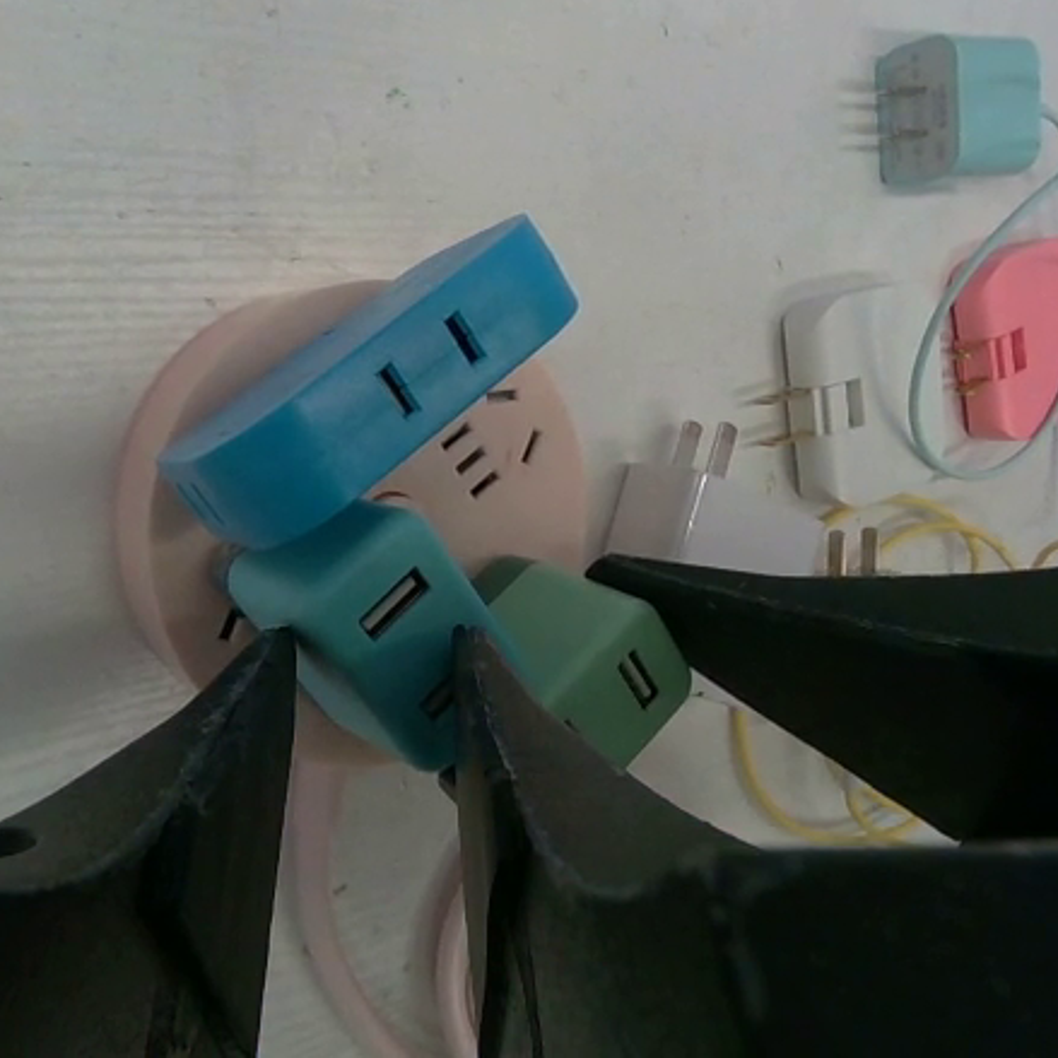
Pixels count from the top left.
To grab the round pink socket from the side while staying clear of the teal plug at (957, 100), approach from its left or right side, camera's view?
Left
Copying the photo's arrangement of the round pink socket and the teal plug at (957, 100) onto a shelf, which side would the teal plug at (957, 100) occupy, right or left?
Right
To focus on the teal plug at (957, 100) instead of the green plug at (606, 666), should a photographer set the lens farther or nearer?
Farther
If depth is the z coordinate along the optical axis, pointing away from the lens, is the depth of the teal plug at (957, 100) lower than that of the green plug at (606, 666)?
No
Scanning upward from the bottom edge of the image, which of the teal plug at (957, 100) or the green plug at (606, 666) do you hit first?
The green plug
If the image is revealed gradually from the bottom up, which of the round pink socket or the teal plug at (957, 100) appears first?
The round pink socket
